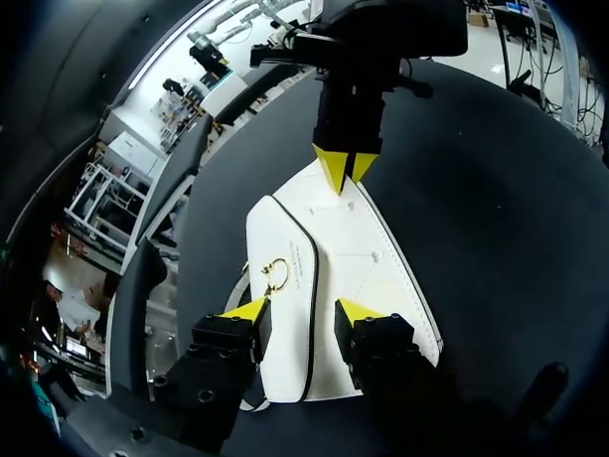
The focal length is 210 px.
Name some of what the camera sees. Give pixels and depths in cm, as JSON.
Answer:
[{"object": "small gold clasp", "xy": [275, 275], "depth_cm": 16.5}]

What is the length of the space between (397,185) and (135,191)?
4508mm

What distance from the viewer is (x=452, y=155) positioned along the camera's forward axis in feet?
0.581

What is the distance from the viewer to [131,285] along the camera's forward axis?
728 millimetres

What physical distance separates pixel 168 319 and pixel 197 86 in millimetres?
4856

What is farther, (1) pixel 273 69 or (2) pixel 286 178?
(1) pixel 273 69

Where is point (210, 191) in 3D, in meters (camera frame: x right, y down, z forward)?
(-0.249, -0.098, 0.511)

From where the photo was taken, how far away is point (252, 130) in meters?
0.550

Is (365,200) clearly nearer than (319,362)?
No

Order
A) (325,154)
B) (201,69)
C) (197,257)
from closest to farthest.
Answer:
(325,154), (197,257), (201,69)

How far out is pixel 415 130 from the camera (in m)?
0.220

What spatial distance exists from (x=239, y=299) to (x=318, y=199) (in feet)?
0.565

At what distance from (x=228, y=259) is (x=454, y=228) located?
306 mm

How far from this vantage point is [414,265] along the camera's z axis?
0.525 feet

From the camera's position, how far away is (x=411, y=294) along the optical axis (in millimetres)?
101

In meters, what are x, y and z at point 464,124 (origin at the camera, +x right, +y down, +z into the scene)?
(0.198, -0.127, 0.179)

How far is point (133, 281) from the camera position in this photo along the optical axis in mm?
723

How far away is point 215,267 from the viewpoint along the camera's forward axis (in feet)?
1.083
